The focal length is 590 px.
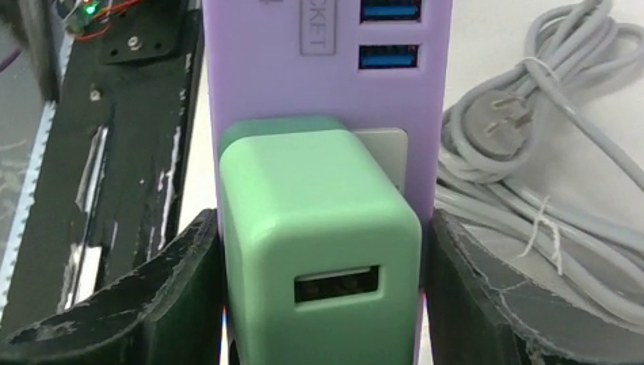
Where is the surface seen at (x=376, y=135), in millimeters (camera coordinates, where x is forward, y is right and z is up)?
(117, 11, 10)

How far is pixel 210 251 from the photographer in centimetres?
11.3

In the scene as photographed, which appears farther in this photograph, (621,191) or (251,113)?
(621,191)

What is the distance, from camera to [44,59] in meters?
0.163

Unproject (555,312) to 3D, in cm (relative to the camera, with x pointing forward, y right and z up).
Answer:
(8.3, 3.3, -1.8)

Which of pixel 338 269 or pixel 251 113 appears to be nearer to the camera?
pixel 338 269

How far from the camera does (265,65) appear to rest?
4.29 inches

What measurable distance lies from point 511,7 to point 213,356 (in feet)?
1.227

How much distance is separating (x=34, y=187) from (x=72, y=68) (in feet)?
0.360

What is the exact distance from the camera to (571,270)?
0.975 ft

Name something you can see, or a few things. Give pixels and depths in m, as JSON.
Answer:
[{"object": "green plug", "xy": [317, 273], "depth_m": 0.085}]

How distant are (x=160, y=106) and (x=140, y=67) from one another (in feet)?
0.157

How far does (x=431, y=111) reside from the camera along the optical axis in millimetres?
118

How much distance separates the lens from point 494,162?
29.6cm

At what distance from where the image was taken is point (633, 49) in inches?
14.77

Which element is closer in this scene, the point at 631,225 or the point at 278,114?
the point at 278,114

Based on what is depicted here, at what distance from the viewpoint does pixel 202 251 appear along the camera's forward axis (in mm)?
111

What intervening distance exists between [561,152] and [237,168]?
1.003 ft
